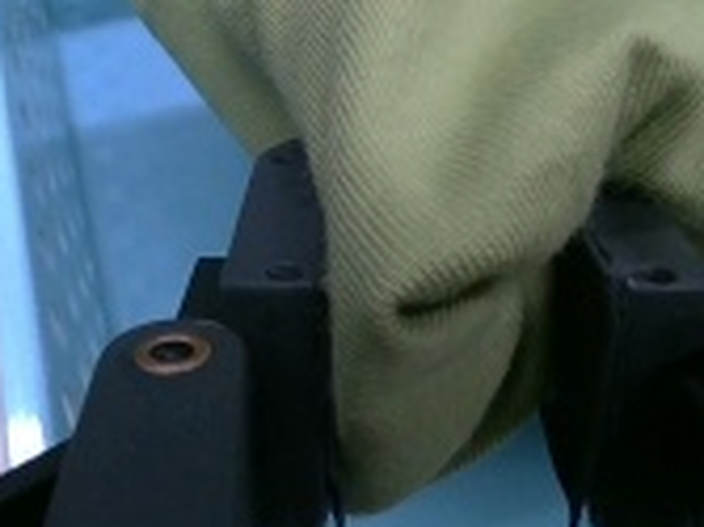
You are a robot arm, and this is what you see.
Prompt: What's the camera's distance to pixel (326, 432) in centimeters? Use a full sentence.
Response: The picture puts pixel (326, 432) at a depth of 8.3 centimeters.

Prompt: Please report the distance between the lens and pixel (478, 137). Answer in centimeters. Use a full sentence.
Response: Along the camera's viewing axis, pixel (478, 137) is 7.9 centimeters out.

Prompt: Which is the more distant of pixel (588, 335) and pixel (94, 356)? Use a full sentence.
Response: Comparing how far pixel (588, 335) and pixel (94, 356) are from the camera, the farther is pixel (94, 356).

